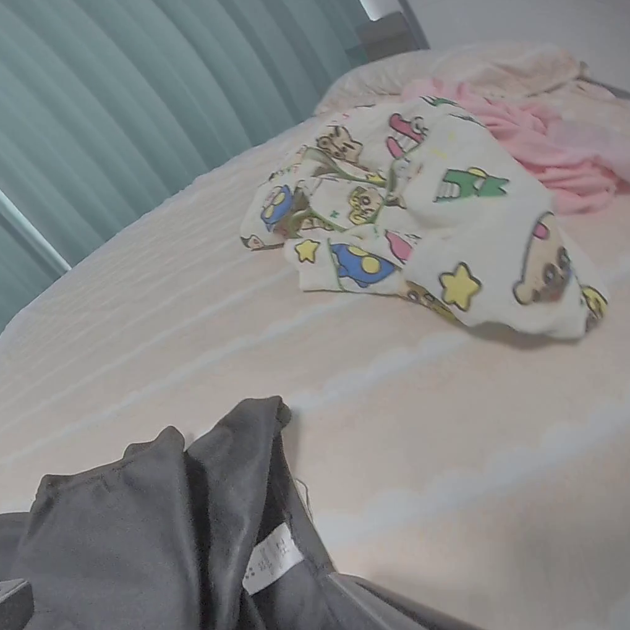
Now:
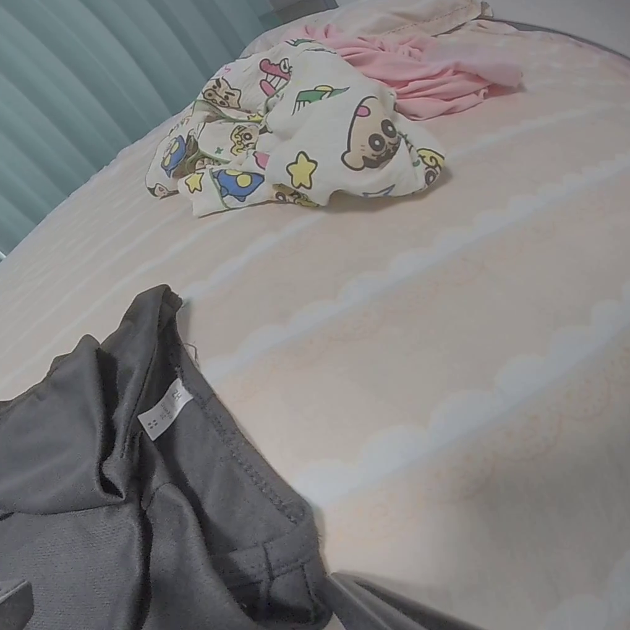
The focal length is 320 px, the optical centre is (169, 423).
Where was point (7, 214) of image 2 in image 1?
[74, 224]
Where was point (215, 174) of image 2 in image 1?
[334, 247]
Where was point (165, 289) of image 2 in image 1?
[278, 402]
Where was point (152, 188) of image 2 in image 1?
[245, 239]
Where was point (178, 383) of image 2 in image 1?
[284, 531]
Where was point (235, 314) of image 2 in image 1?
[360, 456]
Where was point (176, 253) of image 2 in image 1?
[279, 336]
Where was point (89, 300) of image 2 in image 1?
[168, 365]
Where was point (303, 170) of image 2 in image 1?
[461, 287]
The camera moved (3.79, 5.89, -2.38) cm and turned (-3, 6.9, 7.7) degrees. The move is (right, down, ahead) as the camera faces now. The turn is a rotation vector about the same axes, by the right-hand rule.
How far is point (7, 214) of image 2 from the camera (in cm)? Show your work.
Same point in image 1: (74, 224)
Lens distortion: too large to triangulate
Depth ≈ 129.0 cm
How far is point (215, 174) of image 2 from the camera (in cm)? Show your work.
Same point in image 1: (334, 247)
Lens distortion: too large to triangulate
Depth ≈ 22.5 cm
